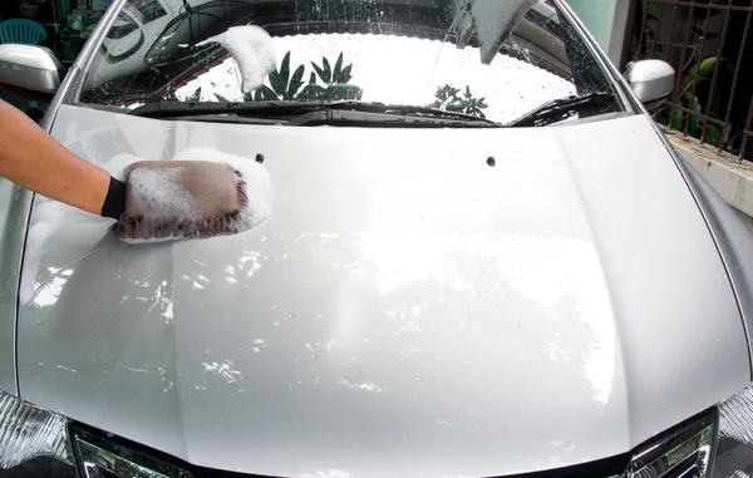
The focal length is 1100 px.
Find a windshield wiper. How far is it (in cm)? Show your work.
Position in the image: (316, 113)
Endpoints: (131, 111), (500, 126)
Span in the image = √((500 − 131)² + (126 − 111)²) = 369 px
Actual span ≈ 81.0 cm
Distance from the camera = focal length × actual span / span in the image = 1100 × 81.0 / 369 = 241.5 cm
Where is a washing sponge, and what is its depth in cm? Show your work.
Position in the image: (182, 201)
Endpoints: (126, 206), (246, 196)
Span in the image = √((246 − 126)² + (206 − 196)²) = 120 px
Actual span ≈ 22.7 cm
Distance from the camera = focal length × actual span / span in the image = 1100 × 22.7 / 120 = 208.1 cm
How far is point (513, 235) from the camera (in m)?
2.081
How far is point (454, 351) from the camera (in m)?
1.883
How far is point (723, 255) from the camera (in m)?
2.157
